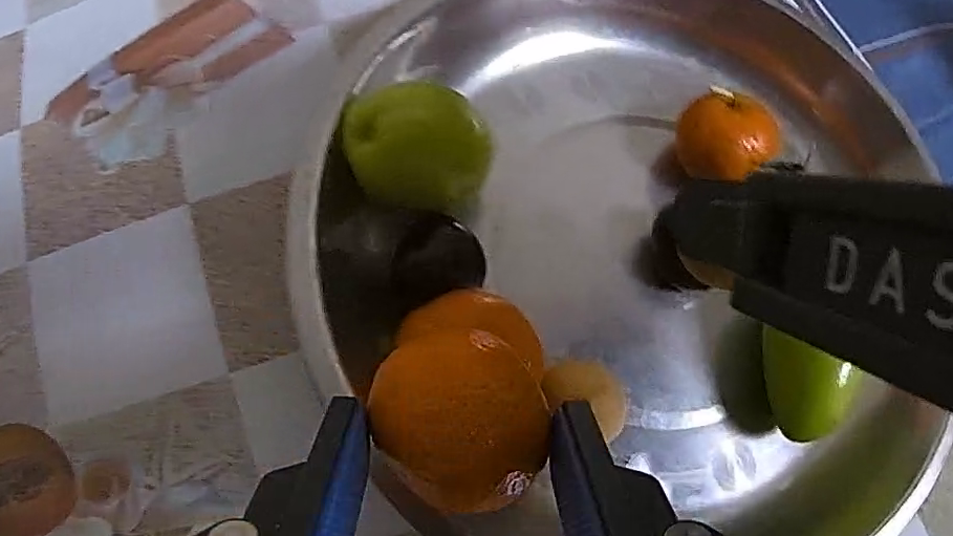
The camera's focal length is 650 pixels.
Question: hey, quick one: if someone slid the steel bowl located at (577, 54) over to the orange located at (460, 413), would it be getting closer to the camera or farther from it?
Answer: closer

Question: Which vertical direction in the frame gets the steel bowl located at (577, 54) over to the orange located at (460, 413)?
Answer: down

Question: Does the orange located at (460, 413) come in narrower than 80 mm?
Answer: Yes

